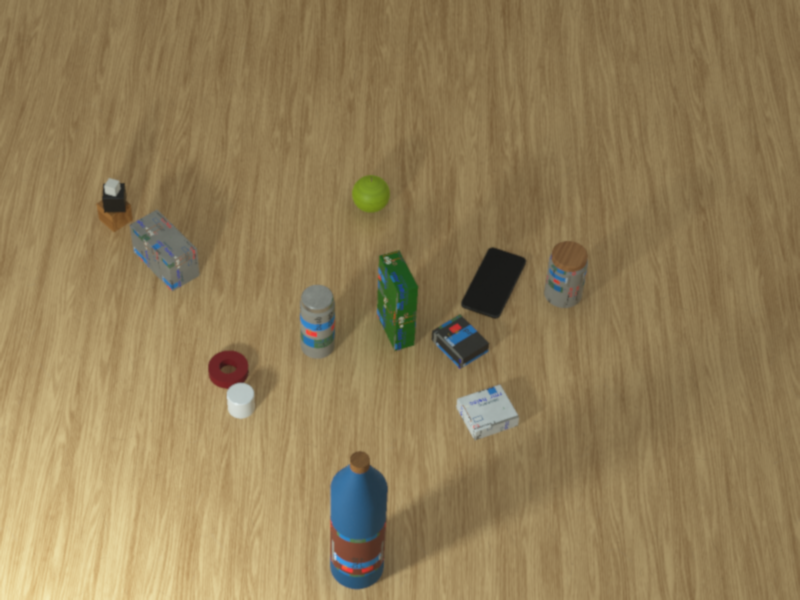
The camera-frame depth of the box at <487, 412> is 2.79 m.
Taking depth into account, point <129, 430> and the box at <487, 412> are 0.62 m apart.
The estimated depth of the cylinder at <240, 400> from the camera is 2.77 m.
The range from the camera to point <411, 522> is 2.68 m.
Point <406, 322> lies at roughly 2.85 m from the camera.
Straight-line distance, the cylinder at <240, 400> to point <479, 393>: 0.42 m.
